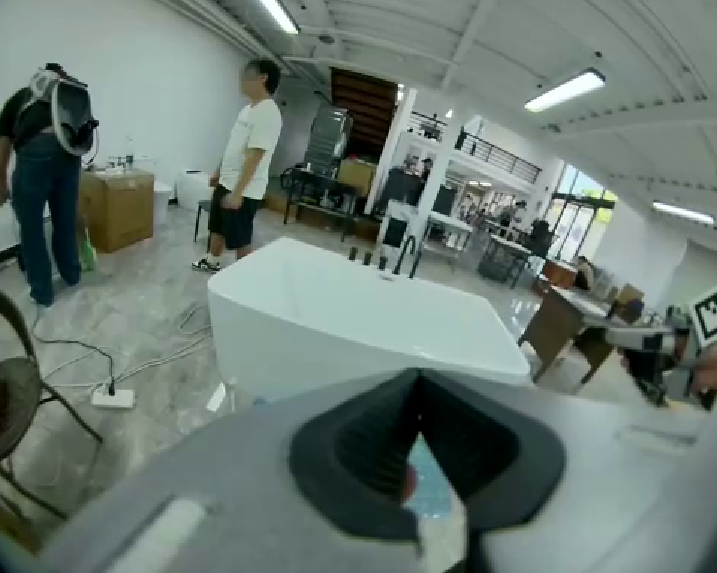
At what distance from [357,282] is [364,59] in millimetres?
4158

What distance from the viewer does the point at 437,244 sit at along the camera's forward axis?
441.0cm

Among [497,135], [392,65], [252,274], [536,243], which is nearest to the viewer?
[252,274]

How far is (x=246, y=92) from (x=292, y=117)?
4.669 m

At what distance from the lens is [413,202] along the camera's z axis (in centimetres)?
425.1

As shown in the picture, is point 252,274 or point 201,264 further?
point 201,264

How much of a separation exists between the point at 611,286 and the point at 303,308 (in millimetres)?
7824

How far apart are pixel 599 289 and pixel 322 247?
7635 millimetres

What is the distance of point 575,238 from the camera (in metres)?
5.017

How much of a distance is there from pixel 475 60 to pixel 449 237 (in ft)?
10.948

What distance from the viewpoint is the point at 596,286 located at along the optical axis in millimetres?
4429

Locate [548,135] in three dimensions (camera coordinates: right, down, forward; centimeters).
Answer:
(351.9, -288.6, 273.9)

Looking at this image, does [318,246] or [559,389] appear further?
[318,246]

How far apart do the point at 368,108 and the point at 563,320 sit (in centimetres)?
543.6

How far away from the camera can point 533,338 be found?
6.344ft

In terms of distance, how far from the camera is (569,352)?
1.971 meters

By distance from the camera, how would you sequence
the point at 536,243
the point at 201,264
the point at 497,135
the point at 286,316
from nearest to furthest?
1. the point at 286,316
2. the point at 201,264
3. the point at 536,243
4. the point at 497,135

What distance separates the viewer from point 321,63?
127.36 inches

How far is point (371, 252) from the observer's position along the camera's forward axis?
3943 mm

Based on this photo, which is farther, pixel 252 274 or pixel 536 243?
pixel 536 243

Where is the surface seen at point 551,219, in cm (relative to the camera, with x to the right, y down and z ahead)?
(625.8, -212.9, 546.7)

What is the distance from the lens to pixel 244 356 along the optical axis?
1.195 metres

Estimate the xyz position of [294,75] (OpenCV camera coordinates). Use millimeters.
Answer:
(-1879, -5063, 4251)
